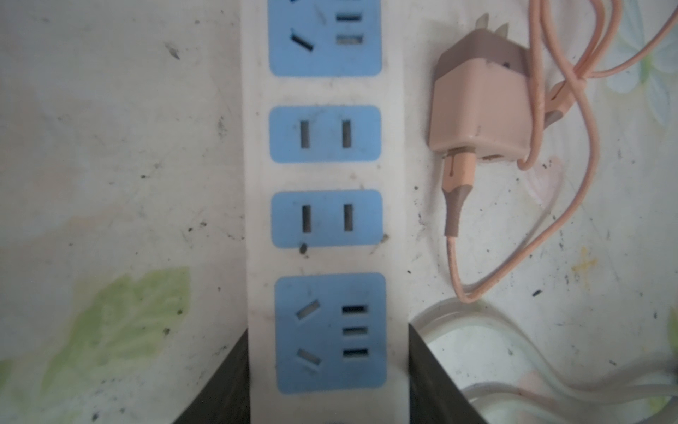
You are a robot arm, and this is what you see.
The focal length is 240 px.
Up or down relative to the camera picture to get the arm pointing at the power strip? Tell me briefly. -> Up, as the camera sees it.
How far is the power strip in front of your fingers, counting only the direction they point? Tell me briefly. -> About 1.5 cm.
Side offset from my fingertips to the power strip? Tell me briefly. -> Around 0.1 cm to the left.
